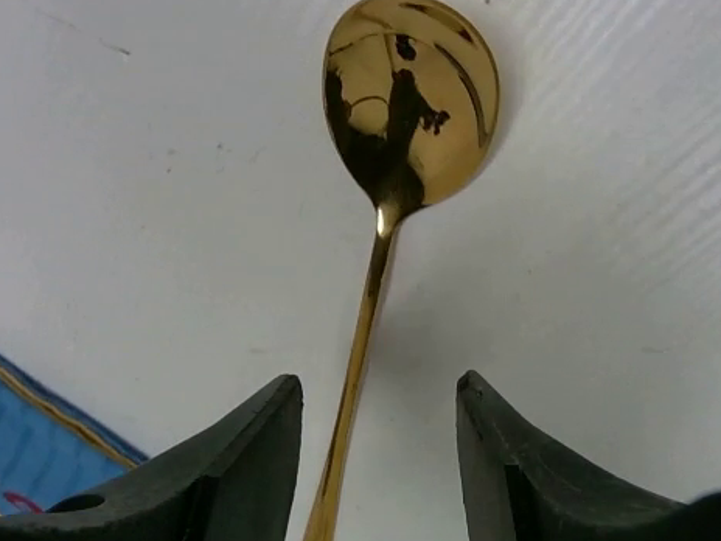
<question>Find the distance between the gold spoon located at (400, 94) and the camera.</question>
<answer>13.7 cm</answer>
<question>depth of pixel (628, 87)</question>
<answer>13.3 cm</answer>
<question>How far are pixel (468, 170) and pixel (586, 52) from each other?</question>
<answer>3.5 cm</answer>
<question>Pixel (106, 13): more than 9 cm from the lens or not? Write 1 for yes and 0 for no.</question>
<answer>1</answer>
